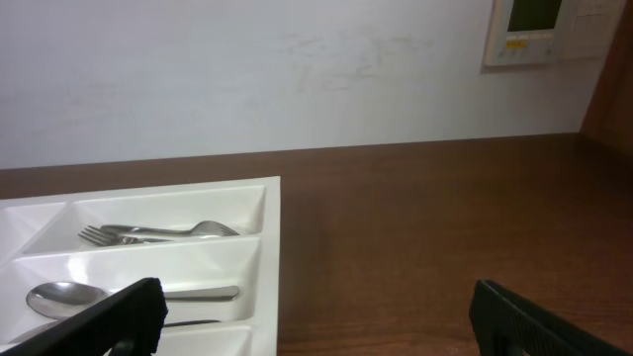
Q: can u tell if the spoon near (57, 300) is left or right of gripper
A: Left
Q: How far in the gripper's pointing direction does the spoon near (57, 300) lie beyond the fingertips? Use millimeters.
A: 149 millimeters
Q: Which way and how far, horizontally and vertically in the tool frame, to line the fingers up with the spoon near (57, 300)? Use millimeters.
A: 240 millimeters to the left and 157 millimeters down
